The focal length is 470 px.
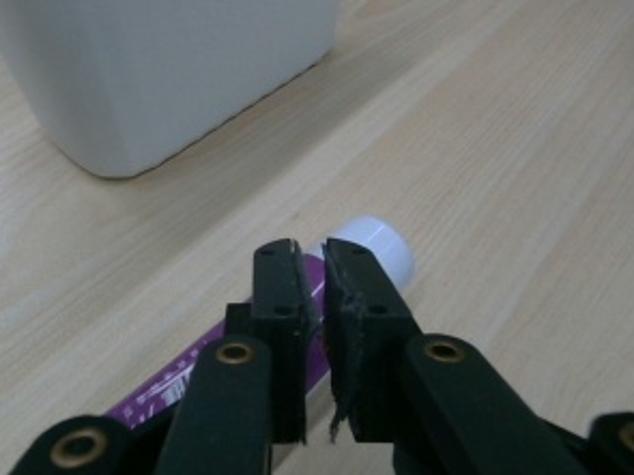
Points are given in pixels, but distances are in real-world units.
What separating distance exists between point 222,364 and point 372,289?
0.031 meters

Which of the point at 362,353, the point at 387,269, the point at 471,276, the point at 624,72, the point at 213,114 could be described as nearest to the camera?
the point at 362,353

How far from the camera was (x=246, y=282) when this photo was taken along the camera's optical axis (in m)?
0.161

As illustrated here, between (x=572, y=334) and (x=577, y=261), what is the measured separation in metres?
0.031

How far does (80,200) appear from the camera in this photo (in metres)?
0.177

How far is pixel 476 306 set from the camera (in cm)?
16.2

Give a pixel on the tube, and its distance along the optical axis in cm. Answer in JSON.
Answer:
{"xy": [168, 385], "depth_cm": 9.5}

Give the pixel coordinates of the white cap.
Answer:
(377, 246)

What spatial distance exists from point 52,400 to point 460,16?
27.9 centimetres

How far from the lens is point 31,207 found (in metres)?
0.173

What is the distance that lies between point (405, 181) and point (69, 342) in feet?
0.454

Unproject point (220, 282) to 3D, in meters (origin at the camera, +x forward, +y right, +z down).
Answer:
(0.160, -0.034, 0.016)

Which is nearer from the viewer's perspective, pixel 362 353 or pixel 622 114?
pixel 362 353

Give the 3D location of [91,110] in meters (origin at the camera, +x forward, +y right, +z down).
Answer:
(0.156, -0.078, -0.044)

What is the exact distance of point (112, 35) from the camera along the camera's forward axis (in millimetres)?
139

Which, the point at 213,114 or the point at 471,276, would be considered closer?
the point at 471,276

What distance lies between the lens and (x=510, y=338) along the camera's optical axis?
156 millimetres

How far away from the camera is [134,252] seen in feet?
0.539

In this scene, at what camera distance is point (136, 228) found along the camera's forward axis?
17.1 cm
